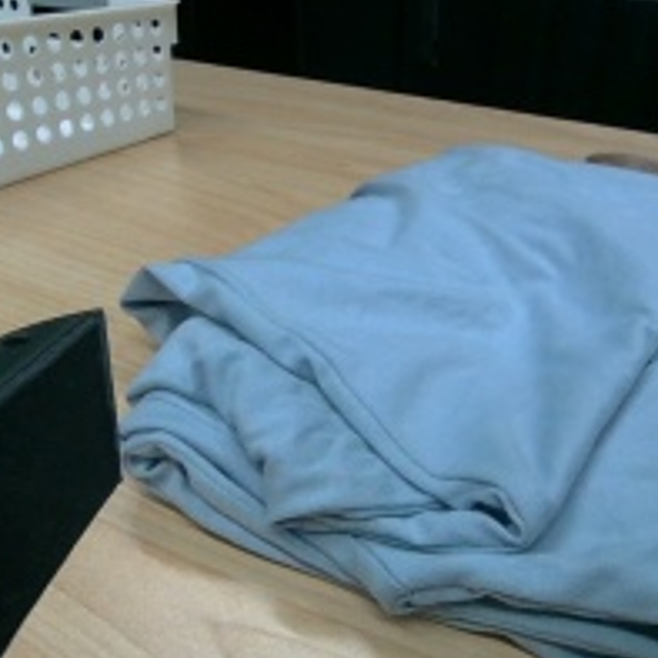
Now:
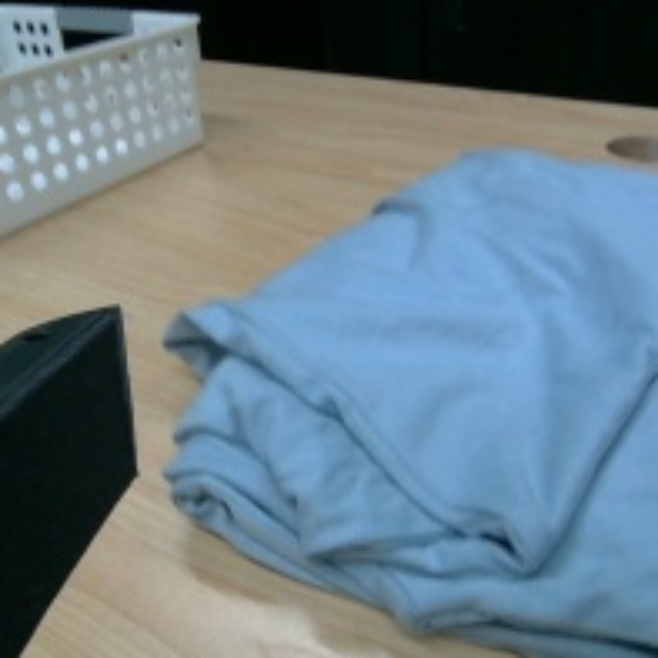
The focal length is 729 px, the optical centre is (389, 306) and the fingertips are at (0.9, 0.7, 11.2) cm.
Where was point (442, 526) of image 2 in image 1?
[426, 496]
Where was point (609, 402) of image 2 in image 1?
[608, 377]
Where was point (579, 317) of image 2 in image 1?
[569, 301]
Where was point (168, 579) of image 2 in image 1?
[110, 550]
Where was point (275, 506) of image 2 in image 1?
[238, 469]
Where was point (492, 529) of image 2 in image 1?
[485, 497]
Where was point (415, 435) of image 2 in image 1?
[397, 403]
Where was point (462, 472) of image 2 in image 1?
[449, 441]
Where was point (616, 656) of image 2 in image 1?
[620, 640]
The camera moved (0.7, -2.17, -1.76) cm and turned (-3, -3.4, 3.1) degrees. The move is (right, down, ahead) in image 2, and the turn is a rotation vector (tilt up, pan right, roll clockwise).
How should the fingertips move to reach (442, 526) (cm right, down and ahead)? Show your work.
In image 1: (426, 496)
Lens distortion: small
Corrected for the turn = (426, 496) rotated by (3, 3.4, -3.1) degrees = (478, 453)
Shift in y = 453 − 526 = -73 px
Pixels from centre = 453 − 306 = 147 px
Depth = (focal length × move down − pixels from centre × move ahead) ÷ shift = (729 × (-2.17) − 147 × (-1.76)) ÷ (-73) = (-1581.93 − (-258.72)) ÷ (-73) = -1323.21 ÷ (-73) = 18.1 cm
Right of the camera = (x − centre x) × depth ÷ focal length = (442 − 389) × 18.1 ÷ 729 = 1.3 cm
Down from the camera = (y − centre y) × depth ÷ focal length = (526 − 306) × 18.1 ÷ 729 = 5.5 cm
From the fingertips = (right, down, depth) − fingertips = (1.3, 5.5, 18.1) − (0.9, 0.7, 11.2) = (0.4, 4.8, 6.9) cm
Between the fingers? no
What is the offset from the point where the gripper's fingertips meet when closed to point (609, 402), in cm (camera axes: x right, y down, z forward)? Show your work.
In image 1: (608, 377)
Lens distortion: small
Corrected for the turn = (608, 377) rotated by (3, 3.4, -3.1) degrees = (658, 326)
Shift in y = 326 − 402 = -76 px
Pixels from centre = 326 − 306 = 20 px
Depth = (focal length × move down − pixels from centre × move ahead) ÷ shift = (729 × (-2.17) − 20 × (-1.76)) ÷ (-76) = (-1581.93 − (-35.2)) ÷ (-76) = -1546.73 ÷ (-76) = 20.4 cm
Right of the camera = (x − centre x) × depth ÷ focal length = (609 − 389) × 20.4 ÷ 729 = 6.2 cm
Down from the camera = (y − centre y) × depth ÷ focal length = (402 − 306) × 20.4 ÷ 729 = 2.7 cm
From the fingertips = (right, down, depth) − fingertips = (6.2, 2.7, 20.4) − (0.9, 0.7, 11.2) = (5.3, 2.0, 9.2) cm
Between the fingers? no
